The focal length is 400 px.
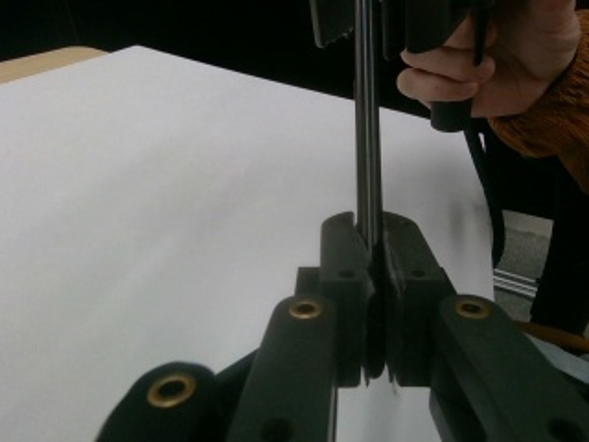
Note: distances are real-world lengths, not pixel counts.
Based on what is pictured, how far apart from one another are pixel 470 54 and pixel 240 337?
19.7cm

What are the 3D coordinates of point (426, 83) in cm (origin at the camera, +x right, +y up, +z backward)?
(7.8, 8.1, -22.9)

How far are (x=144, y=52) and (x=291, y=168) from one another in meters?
0.336

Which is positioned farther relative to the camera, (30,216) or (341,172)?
(341,172)

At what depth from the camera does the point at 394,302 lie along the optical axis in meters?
0.079

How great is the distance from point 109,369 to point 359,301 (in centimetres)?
16.2

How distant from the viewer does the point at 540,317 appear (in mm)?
450

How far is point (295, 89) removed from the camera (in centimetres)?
52.6

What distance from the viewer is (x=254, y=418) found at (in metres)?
0.049

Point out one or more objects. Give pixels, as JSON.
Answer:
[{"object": "pen", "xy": [365, 139]}]

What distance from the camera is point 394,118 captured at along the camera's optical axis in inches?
19.18

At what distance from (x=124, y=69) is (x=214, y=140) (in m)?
0.209

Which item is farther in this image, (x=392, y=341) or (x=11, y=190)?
(x=11, y=190)

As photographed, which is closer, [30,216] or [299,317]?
[299,317]

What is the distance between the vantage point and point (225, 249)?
10.60 inches

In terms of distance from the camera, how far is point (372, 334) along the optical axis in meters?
0.084

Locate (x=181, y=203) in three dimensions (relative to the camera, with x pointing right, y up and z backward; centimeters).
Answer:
(-8.3, 1.3, -30.4)

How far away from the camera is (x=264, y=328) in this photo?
0.221 metres
